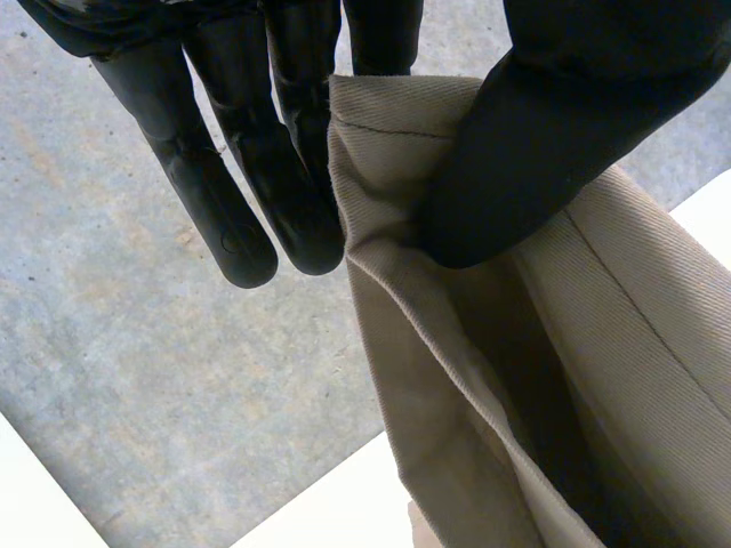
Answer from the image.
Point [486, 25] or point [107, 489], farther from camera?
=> point [486, 25]
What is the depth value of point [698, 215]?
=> 0.751 m
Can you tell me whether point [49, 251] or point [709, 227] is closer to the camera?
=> point [49, 251]
